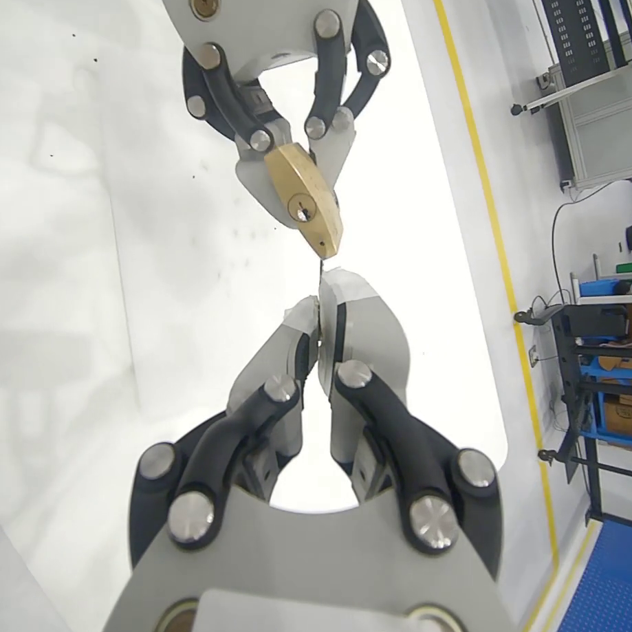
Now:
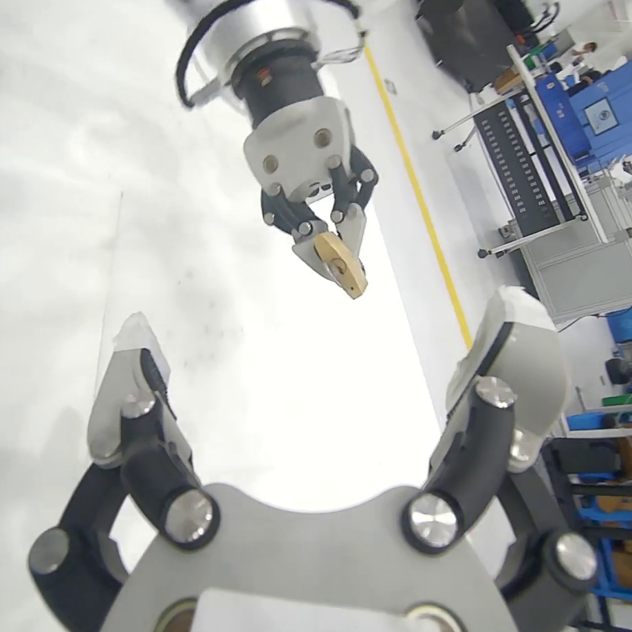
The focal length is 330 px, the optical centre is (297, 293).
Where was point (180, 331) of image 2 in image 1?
[205, 237]
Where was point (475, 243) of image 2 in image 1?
[509, 97]
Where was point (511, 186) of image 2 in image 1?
[558, 22]
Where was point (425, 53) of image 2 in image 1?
out of view
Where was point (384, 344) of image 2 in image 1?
[427, 228]
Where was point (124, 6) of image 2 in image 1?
out of view
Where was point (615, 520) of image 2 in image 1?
[613, 377]
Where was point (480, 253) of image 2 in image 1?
[513, 109]
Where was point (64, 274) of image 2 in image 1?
[52, 183]
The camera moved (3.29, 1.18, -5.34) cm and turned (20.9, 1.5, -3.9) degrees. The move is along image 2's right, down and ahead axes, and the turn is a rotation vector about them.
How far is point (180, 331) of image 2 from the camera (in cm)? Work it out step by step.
Match in image 1: (205, 237)
Lens distortion: small
With the camera's turn undone = (205, 237) rotated by (-20.9, -1.5, 3.9) degrees = (195, 352)
Shift in y = 352 − 331 = 21 px
Pixels from centre = 352 − 293 = 59 px
Depth = (focal length × move down − pixels from centre × move ahead) / shift = (330 × 1.18 − 59 × (-5.34)) / 21 = (389.4 − (-315.06)) / 21 = 704.46 / 21 = 33.5 cm
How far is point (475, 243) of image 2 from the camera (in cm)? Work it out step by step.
Match in image 1: (509, 97)
Lens distortion: too large to triangulate
Depth by eye ≈ 254.5 cm
